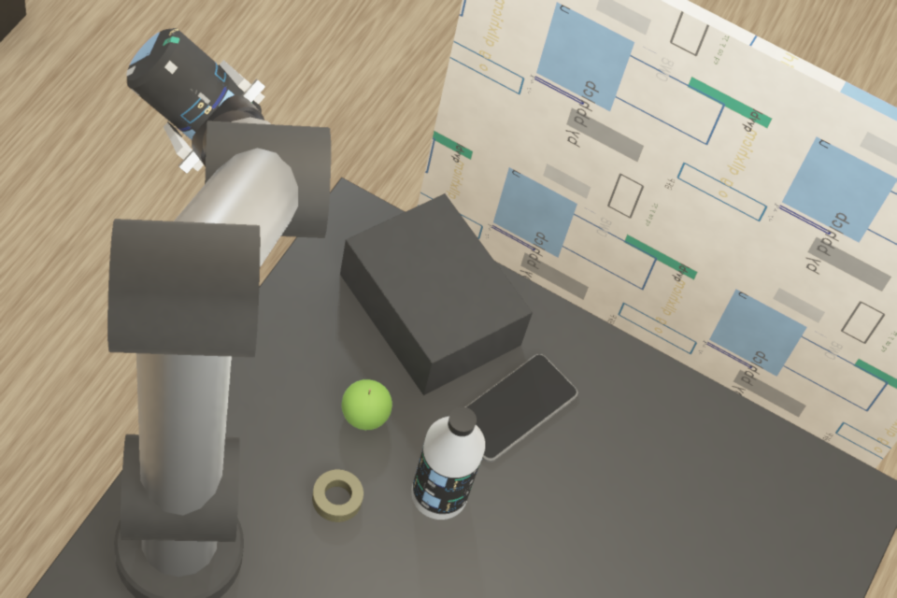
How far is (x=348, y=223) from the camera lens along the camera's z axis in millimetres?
2302

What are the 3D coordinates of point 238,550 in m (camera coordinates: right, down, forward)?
(-0.234, 0.281, 2.018)

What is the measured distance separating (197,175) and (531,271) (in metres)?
0.678

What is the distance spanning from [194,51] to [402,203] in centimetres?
129.1

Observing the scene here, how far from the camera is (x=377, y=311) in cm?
220.3

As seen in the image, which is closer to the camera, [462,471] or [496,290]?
[462,471]

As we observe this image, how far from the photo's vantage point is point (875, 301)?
100.13 inches

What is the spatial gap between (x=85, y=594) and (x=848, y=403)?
126.9 cm

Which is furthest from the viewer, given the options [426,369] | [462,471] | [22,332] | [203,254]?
[22,332]

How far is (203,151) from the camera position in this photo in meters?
1.865

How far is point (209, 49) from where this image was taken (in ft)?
11.056

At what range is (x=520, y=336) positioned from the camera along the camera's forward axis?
7.279ft

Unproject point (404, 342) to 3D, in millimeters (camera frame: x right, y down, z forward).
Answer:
(-53, 52, 2169)

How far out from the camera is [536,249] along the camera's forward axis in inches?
112.76

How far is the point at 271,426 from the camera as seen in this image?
2.141 m

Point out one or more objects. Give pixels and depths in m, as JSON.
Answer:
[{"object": "bottle", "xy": [448, 464], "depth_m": 1.992}, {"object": "jar", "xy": [179, 80], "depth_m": 1.966}]

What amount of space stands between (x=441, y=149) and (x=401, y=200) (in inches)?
18.62

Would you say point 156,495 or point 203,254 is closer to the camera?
point 203,254
